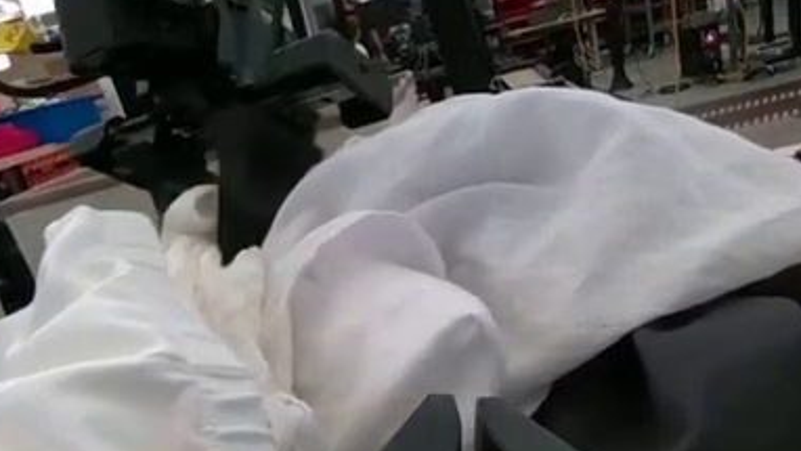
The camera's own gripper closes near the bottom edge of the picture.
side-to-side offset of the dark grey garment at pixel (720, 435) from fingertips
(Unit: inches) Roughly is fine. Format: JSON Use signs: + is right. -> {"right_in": 3}
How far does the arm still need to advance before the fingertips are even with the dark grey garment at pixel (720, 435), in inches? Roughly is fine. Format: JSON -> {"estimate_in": 2}
